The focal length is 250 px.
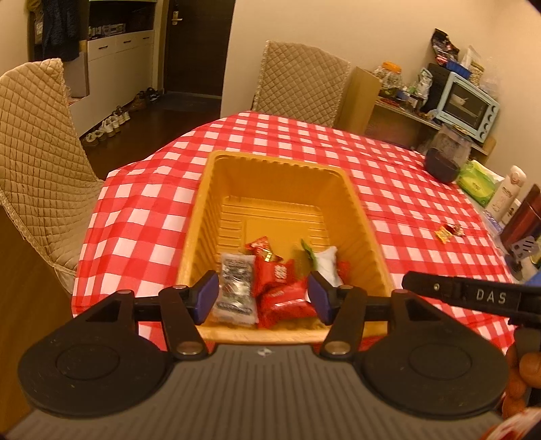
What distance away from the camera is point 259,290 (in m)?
0.256

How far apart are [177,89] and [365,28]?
8.419ft

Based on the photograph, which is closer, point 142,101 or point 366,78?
point 366,78

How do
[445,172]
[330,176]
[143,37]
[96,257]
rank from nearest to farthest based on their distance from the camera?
[96,257], [330,176], [445,172], [143,37]

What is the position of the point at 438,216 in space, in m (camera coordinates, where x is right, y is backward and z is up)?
(0.394, -0.469, -0.007)

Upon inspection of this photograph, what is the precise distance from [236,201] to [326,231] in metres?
0.146

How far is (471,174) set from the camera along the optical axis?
60.1 centimetres

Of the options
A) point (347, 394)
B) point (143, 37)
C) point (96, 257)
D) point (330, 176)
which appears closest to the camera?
point (347, 394)

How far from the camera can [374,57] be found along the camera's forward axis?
45.61 inches

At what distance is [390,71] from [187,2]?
259.0 cm

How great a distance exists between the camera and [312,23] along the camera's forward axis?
1085 millimetres

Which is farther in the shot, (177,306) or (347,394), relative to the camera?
(177,306)

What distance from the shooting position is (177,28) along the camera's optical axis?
2341mm

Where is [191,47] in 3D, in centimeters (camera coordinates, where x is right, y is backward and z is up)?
(-88.0, -250.9, 202.2)

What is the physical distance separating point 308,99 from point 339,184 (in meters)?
0.967

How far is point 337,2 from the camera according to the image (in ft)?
3.213

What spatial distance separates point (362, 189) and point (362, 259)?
24.5 centimetres

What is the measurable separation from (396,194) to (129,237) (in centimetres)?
52.2

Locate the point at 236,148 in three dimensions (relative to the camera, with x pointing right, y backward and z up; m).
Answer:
(-0.057, -0.512, 0.135)

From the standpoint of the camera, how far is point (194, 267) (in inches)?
8.79

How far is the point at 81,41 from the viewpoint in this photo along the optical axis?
1.247m

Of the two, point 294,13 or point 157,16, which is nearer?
point 294,13

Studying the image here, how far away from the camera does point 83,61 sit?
134.8 centimetres
